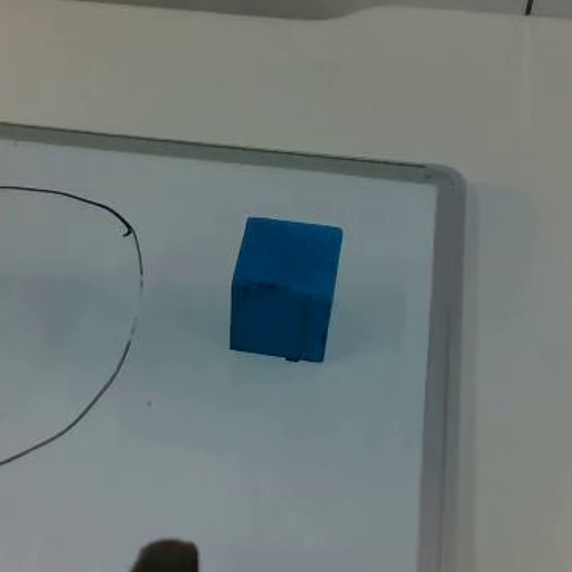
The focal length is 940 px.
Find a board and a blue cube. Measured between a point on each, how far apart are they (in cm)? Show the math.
Board: pixel (11, 317), depth ≈ 51.3 cm
Blue cube: pixel (283, 282), depth ≈ 45.7 cm
Offset in the image plane ≈ 14.5 cm
Depth offset = 51.3 - 45.7 = 5.6 cm
Distance = sqrt(offset in the image plane^2 + depth offset^2) = sqrt(14.5^2 + 5.6^2) = 15.5 cm
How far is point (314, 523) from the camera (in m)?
0.43
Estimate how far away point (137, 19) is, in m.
0.72
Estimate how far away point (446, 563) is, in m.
0.42
